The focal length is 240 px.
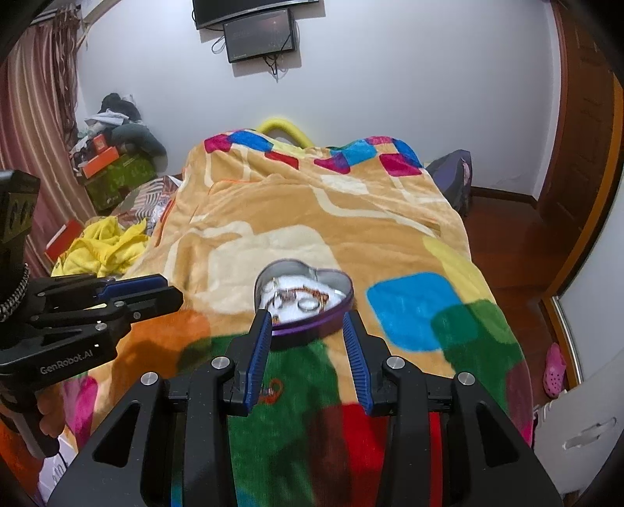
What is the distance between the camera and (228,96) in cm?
121.2

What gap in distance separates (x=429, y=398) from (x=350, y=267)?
0.23 m

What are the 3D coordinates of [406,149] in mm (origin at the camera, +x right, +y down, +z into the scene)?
(326, -342, 660)

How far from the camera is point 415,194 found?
21.95 inches

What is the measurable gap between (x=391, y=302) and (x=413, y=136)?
1.43 m

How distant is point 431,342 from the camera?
0.19 metres

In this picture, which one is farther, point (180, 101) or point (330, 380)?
point (180, 101)

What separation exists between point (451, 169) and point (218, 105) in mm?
1481

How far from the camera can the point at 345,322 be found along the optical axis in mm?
113

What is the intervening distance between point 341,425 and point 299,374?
0.06 m

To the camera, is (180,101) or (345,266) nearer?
(345,266)

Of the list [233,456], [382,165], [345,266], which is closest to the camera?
[233,456]

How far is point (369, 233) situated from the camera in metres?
0.33

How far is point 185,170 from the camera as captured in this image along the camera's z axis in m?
0.71

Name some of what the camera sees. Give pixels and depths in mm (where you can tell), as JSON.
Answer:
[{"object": "colourful patchwork blanket", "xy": [312, 218], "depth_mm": 359}, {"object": "red beaded bracelet", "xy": [312, 293]}, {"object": "pink shoe", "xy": [553, 365]}]

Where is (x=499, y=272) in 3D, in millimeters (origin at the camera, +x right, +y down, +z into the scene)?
(1021, 75, 954)

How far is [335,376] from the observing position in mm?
184

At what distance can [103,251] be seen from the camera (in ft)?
1.68
